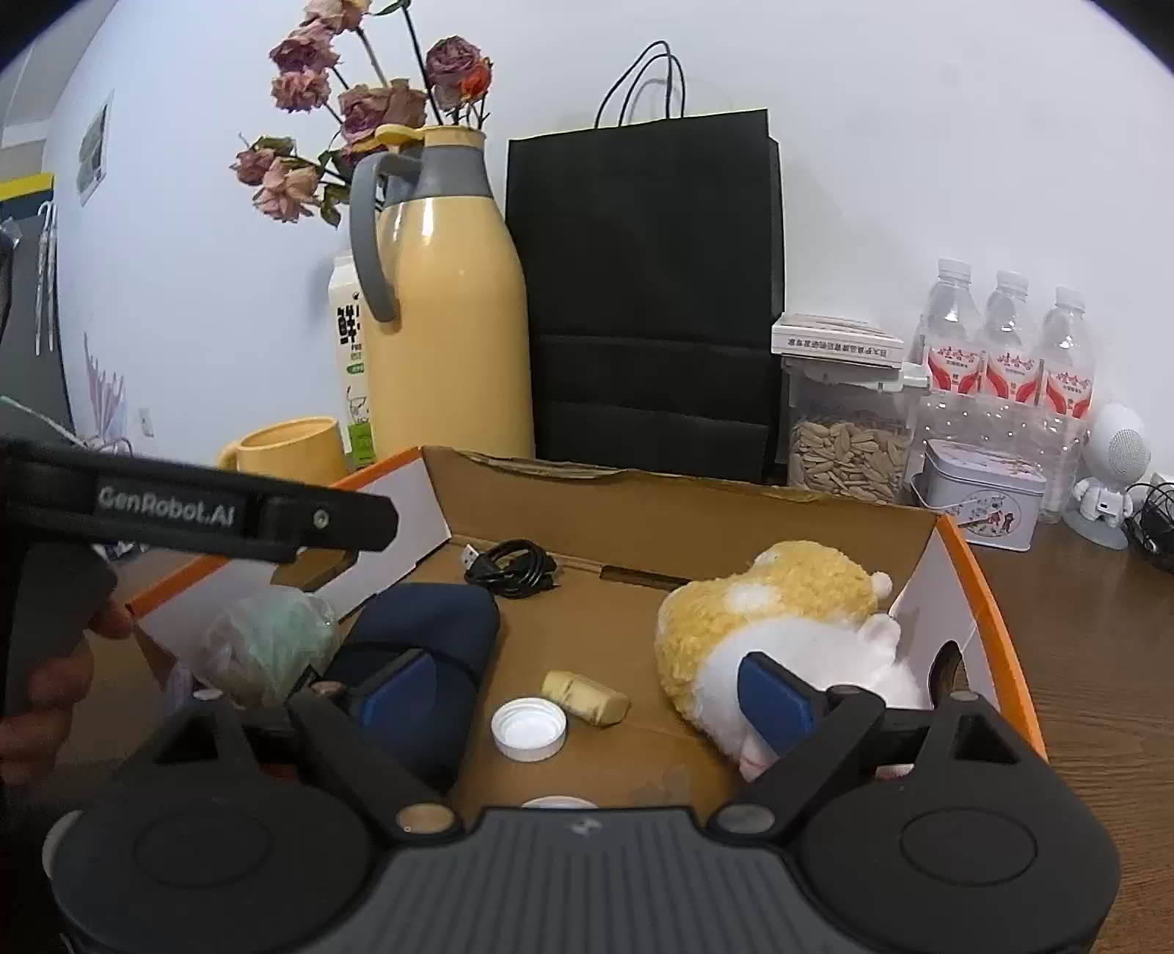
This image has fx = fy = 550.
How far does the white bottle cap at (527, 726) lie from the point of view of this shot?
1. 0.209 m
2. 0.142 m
1. 0.209 m
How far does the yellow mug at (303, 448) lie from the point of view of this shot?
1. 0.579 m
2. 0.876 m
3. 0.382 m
3. 0.382 m
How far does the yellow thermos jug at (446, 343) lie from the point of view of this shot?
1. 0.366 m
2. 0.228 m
1. 0.366 m
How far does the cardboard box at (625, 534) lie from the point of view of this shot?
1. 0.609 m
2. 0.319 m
2. 0.319 m
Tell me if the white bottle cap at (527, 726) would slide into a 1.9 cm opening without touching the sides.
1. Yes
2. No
2. No
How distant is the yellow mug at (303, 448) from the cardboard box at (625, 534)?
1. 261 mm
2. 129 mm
1. 261 mm
